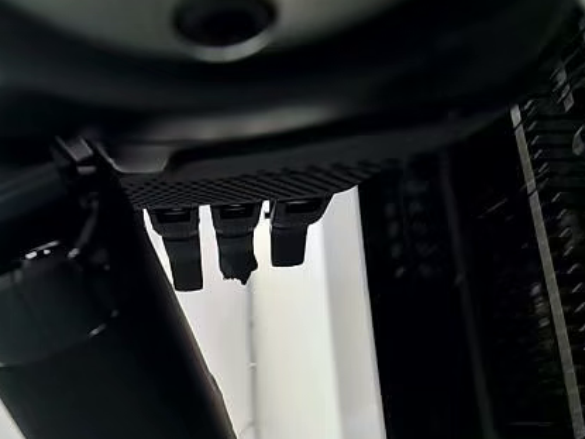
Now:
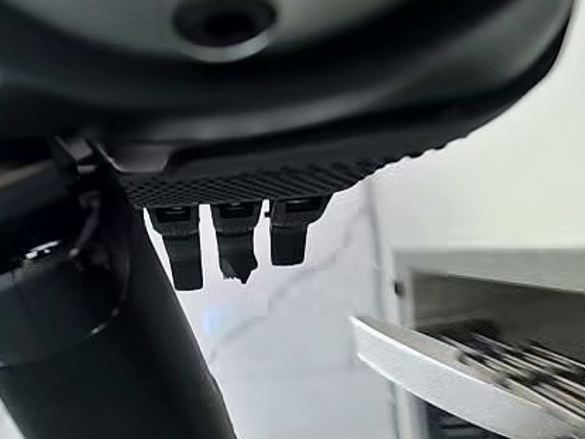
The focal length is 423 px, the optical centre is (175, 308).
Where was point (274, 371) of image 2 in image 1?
out of view
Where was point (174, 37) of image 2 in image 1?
on the gripper
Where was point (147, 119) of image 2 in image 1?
on the gripper
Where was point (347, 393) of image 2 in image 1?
out of view
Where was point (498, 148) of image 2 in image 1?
out of view
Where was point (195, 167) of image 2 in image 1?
on the gripper
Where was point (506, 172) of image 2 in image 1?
out of view
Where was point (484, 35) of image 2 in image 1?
on the gripper
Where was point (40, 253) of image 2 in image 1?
on the gripper
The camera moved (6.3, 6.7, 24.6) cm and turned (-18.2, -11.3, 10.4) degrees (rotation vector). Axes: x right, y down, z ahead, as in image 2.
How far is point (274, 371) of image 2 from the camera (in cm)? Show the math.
Match in image 1: out of view, so can't triangulate
Estimated depth ≈ 66.1 cm
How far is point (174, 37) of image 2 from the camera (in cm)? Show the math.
Match in image 1: it moves with the camera, so can't triangulate
Estimated depth ≈ 4.3 cm
